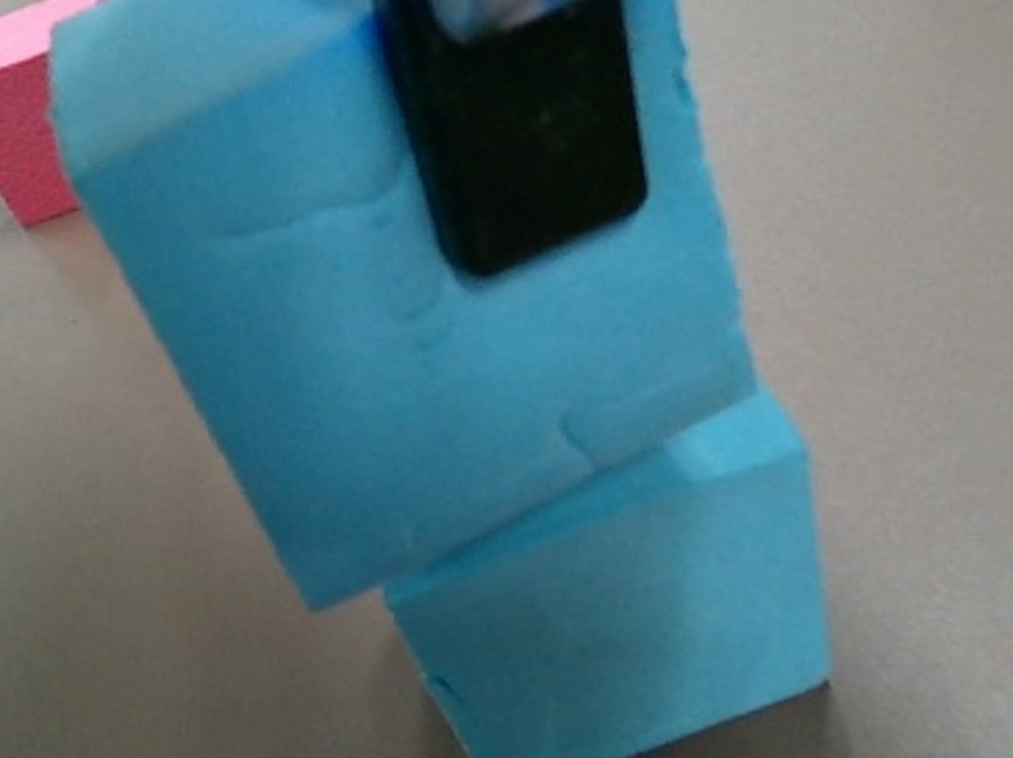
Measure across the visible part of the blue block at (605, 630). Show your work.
Actual size ≈ 6.3 cm
Edges: (446, 710), (813, 526)
Size in pixels = √((813 − 446)² + (710 − 526)²) = 411 px
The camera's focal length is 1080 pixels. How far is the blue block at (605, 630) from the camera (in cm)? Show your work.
Depth = focal length × actual size ÷ size in pixels = 1080 × 6.3 ÷ 411 = 16.6 cm
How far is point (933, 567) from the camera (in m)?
0.197
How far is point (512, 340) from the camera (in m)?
0.122
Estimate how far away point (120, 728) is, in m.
0.228
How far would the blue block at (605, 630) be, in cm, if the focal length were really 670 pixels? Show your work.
Depth = focal length × actual size ÷ size in pixels = 670 × 6.3 ÷ 411 = 10.3 cm
